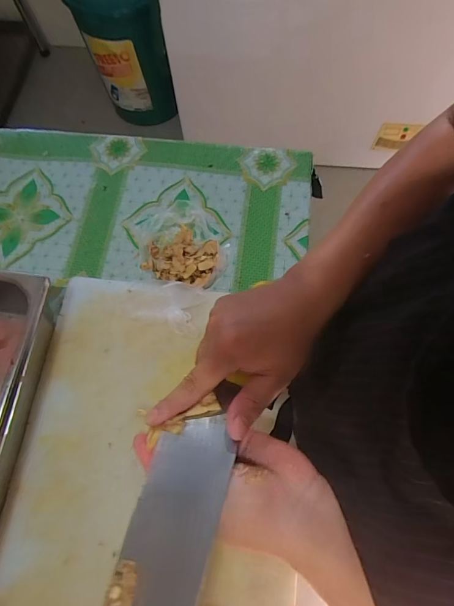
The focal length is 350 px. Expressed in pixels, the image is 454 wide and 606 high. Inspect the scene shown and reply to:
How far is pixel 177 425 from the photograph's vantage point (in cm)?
25.6

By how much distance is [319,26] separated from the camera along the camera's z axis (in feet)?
3.604

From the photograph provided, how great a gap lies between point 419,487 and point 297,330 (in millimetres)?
125

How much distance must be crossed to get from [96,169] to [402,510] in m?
0.691

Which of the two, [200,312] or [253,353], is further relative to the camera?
[200,312]

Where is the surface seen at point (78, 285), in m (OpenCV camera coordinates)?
(-0.247, -0.029, 0.577)

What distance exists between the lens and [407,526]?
0.208m

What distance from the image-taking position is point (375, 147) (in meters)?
1.497

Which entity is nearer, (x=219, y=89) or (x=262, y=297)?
(x=262, y=297)

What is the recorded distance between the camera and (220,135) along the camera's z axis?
1784 mm

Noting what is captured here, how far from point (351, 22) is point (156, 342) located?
1.231 meters

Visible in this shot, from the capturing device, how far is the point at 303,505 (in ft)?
0.734

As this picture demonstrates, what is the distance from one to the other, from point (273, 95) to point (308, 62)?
0.211 m

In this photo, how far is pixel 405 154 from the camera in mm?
323

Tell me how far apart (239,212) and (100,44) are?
122.8 cm

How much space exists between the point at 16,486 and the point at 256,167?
2.102 feet

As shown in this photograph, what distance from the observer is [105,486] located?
48.0 cm

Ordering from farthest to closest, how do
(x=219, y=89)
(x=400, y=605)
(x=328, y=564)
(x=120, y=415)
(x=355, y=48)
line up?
(x=219, y=89), (x=355, y=48), (x=120, y=415), (x=328, y=564), (x=400, y=605)

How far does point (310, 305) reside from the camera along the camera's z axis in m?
0.273

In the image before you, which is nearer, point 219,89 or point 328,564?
point 328,564

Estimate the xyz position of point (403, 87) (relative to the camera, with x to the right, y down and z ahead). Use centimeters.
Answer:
(75.4, -91.8, 148.2)

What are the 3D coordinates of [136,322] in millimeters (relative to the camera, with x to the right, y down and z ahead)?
(-144, 31, 549)

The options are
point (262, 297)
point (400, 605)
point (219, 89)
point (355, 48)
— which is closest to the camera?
point (400, 605)
